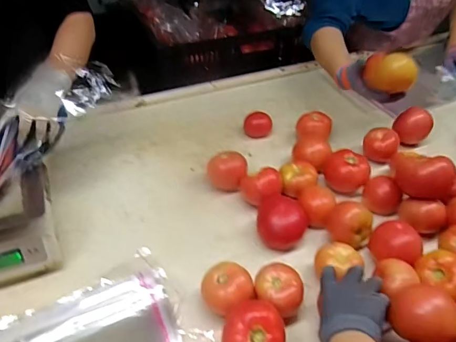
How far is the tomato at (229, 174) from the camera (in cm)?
80.2
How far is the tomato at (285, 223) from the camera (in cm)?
70.7
